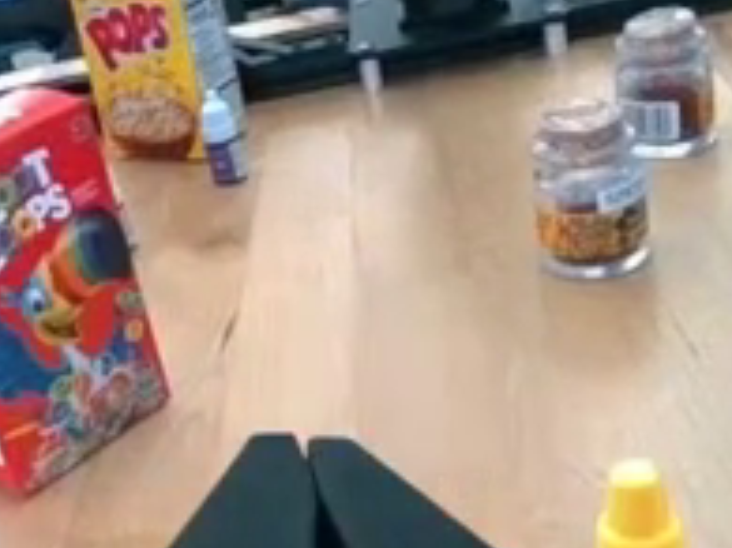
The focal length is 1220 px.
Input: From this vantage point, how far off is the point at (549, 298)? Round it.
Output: Roughly 47 cm.
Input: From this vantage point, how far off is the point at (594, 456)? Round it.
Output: Roughly 38 cm.
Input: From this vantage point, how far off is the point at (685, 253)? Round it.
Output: Roughly 48 cm.
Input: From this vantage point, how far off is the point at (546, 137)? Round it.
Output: Roughly 47 cm.
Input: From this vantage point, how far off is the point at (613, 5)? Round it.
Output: Roughly 73 cm.
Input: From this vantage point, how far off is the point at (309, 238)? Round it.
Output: Roughly 56 cm.
